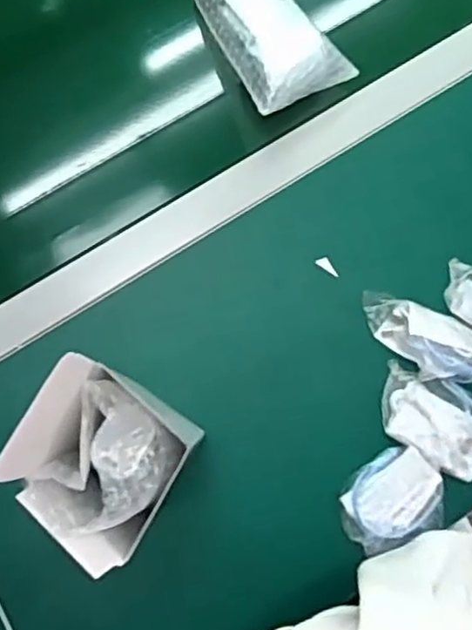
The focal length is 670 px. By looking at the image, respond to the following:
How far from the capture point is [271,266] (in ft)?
1.95

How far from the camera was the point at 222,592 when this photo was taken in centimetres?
57.2

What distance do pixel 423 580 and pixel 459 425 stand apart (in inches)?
6.01

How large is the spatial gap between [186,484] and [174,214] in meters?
0.23

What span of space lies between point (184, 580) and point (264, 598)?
0.07m

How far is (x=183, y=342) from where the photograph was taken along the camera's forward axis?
0.60 metres

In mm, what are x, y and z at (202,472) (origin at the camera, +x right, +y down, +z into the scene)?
(-31, 132, 593)

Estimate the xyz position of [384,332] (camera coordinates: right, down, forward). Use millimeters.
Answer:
(122, 12, 572)

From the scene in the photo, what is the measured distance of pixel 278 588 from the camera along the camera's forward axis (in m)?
0.57

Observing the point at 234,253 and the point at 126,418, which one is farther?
the point at 234,253

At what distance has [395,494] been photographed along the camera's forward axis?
54.2 cm

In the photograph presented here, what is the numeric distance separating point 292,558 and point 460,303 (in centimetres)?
24.8

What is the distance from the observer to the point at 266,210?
58.6cm

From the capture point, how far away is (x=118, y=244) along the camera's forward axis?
59.8cm

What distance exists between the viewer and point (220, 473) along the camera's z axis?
23.38 inches

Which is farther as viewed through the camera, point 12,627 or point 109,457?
point 12,627

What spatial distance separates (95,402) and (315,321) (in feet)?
0.89

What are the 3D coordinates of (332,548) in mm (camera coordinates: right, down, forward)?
(75, 182, 571)

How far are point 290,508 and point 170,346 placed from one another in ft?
0.55

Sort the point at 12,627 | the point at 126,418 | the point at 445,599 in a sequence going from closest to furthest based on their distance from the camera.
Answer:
the point at 126,418 → the point at 445,599 → the point at 12,627

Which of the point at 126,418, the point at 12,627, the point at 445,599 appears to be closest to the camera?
the point at 126,418

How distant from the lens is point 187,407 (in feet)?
1.97

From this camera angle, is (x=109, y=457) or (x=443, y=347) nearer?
(x=109, y=457)
